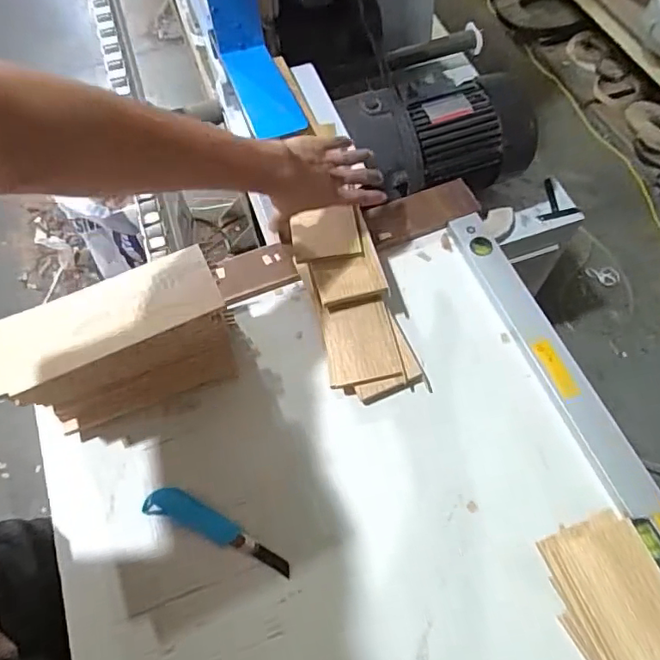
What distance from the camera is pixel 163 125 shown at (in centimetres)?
42.4

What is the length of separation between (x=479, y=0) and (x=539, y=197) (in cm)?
181.2

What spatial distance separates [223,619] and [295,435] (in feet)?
0.748

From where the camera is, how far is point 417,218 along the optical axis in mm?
810

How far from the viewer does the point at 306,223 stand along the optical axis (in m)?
0.713

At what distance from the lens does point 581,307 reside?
5.155 feet

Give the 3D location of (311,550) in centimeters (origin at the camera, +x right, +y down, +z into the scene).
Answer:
(-2.2, 26.2, 61.3)

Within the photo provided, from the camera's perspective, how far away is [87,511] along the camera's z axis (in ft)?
2.095

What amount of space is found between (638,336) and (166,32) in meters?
2.296

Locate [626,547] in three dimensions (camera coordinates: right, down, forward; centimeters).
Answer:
(30.8, 22.7, 53.6)

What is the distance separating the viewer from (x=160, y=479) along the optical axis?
663mm

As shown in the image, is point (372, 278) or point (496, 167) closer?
point (372, 278)

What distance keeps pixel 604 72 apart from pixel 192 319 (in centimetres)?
213.1

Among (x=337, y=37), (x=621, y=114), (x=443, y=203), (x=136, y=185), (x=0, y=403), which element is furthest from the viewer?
(x=621, y=114)

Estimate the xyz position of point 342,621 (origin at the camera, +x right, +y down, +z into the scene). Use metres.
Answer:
(0.014, 0.331, 0.584)

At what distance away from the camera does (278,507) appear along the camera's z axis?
0.646 meters

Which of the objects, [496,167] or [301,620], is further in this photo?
[496,167]

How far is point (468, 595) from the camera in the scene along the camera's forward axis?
0.579 meters

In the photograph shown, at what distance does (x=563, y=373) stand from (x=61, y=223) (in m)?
1.802

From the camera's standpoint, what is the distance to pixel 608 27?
189.8cm

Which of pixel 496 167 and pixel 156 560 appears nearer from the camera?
pixel 156 560

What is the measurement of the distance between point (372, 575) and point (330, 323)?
0.313 metres

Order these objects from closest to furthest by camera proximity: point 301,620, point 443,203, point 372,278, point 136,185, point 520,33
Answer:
point 136,185 → point 301,620 → point 372,278 → point 443,203 → point 520,33
